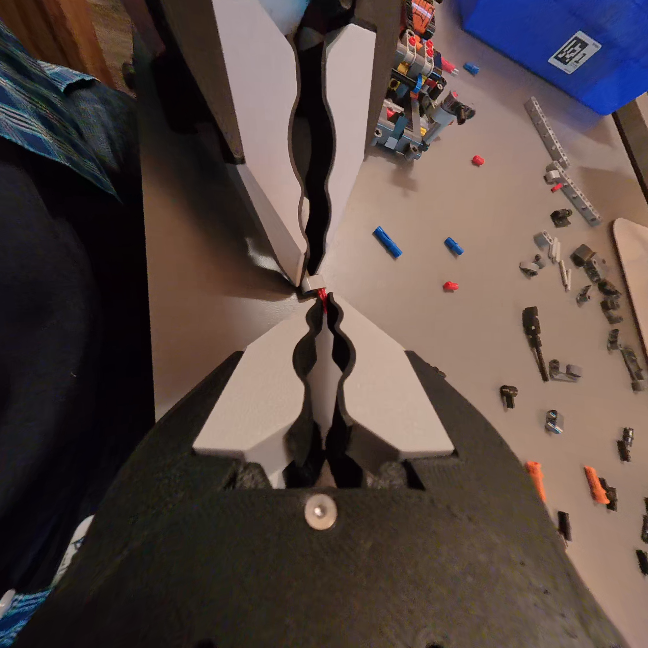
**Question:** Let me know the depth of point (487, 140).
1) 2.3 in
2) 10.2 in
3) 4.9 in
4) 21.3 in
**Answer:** 2

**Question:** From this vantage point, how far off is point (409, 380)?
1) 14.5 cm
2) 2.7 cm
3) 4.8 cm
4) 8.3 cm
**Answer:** 4

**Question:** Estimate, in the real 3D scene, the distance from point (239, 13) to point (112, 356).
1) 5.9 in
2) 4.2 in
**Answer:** 1

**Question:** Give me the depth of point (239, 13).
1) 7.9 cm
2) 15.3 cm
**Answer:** 1

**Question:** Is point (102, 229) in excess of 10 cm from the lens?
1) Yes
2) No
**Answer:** 1

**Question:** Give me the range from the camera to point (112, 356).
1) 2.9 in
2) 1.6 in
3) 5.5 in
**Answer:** 3

